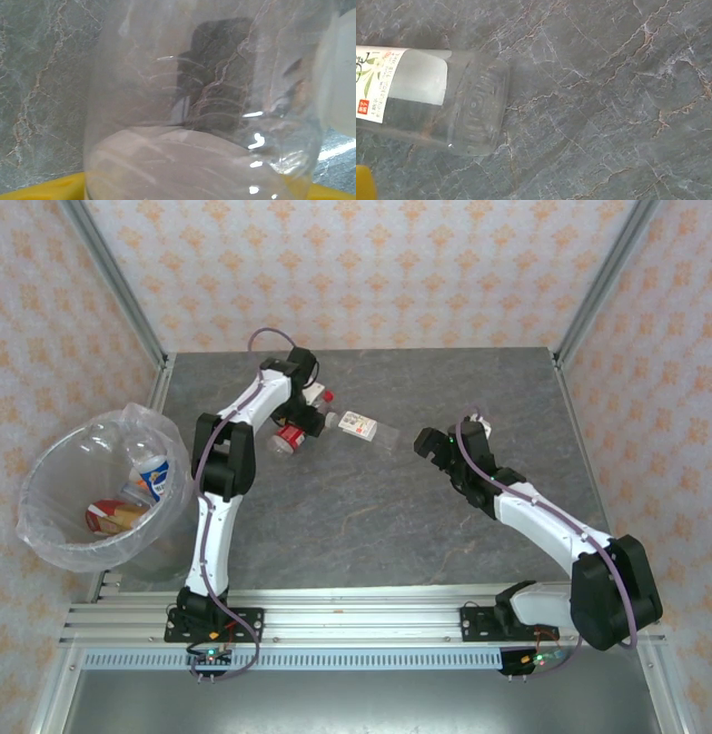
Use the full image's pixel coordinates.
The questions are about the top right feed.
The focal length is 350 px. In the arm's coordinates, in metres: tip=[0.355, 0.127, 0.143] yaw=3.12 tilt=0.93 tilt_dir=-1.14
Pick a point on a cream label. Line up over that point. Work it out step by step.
Cream label: pixel (362, 82)
Where the gripper would land: (664, 180)
Gap right in the picture: about -0.210 m
Gap up in the picture: about 0.071 m
Picture right, in the arm's axes = (cos(yaw), sin(yaw)) = (cos(3.12), sin(3.12)) = (-1.000, 0.022)
Picture up, in the arm's axes = (-sin(yaw), cos(yaw)) = (-0.022, -1.000)
Move = gap right * picture right + gap up * picture up = -0.210 * (-1.000, 0.022) + 0.071 * (-0.022, -1.000) = (0.208, -0.076) m
Goal = tip + move = (0.355, 0.127) + (0.208, -0.076) = (0.563, 0.051) m
Distance to move = sqrt(0.208^2 + (-0.076)^2) = 0.221 m
Lined up to begin with (within 0.02 m)? 0.221 >= 0.02, so no
